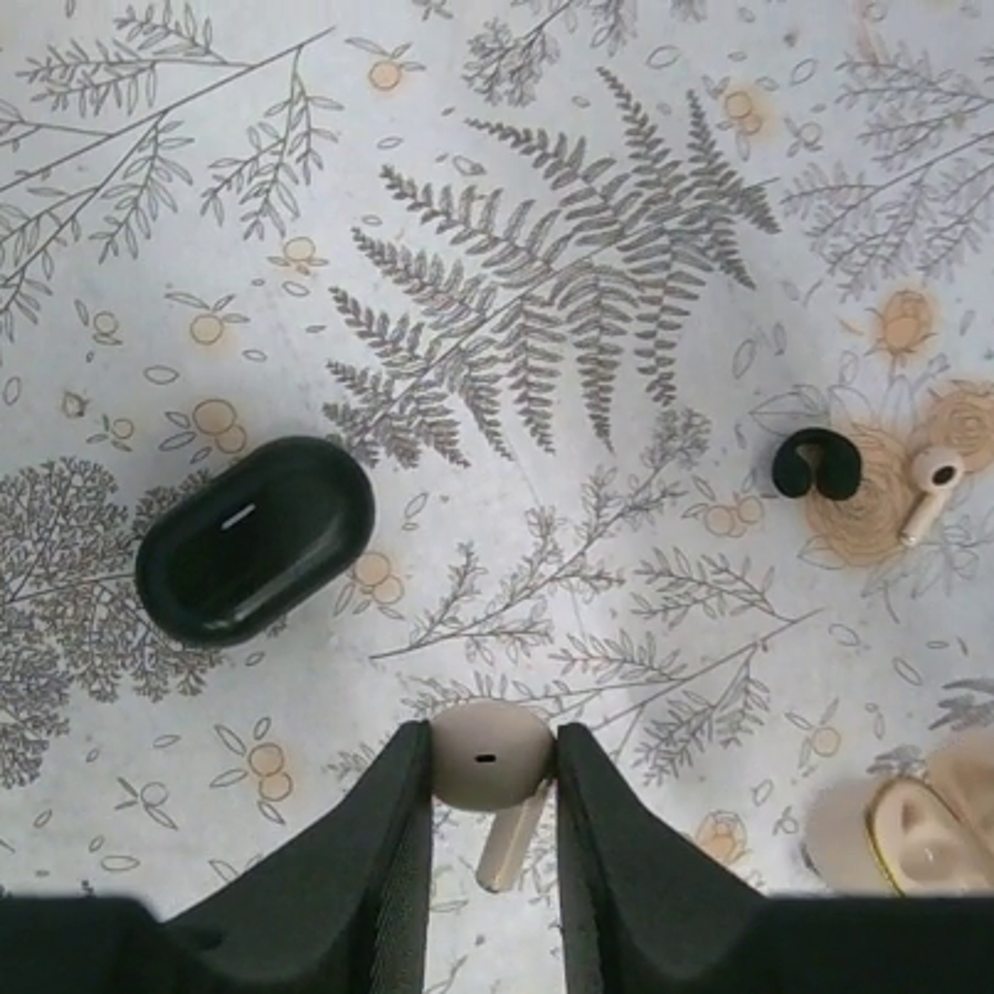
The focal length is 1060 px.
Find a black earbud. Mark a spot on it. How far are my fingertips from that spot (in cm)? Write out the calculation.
Where the fingertips would meet: at (499, 737), depth ≈ 14.9 cm
Black earbud: at (834, 474), depth ≈ 31.8 cm
Ahead = object depth − fingertip depth = 31.8 − 14.9 = 16.9 cm
Right of the fingertips ≈ 9.8 cm
Down from the fingertips ≈ -5.7 cm
Total distance = √(ahead² + right² + down²) = √(16.9² + 9.8² + (-5.7)²) = 20.4 cm
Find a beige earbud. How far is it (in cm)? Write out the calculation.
Pixel: (936, 469)
Edges: (900, 540), (945, 450)
Size in the image = √((945 − 900)² + (540 − 450)²) = 101 px
True size ≈ 3.1 cm
Distance from the camera = focal length × true size / size in the image = 1060 × 3.1 / 101 = 32.5 cm
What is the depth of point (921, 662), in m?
0.336
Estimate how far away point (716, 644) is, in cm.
32.3
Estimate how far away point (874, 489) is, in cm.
33.1
